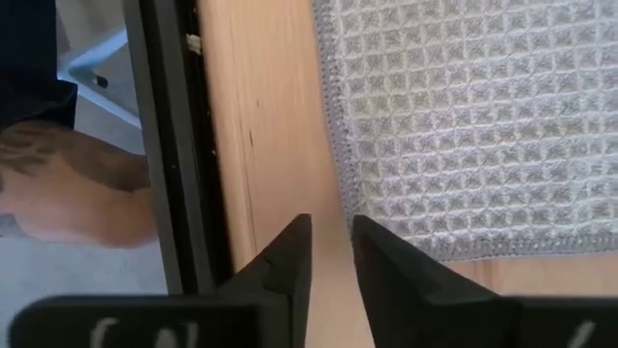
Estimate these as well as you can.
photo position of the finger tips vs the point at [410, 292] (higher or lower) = higher
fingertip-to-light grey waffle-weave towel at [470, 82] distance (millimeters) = 68
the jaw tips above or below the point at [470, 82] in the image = below
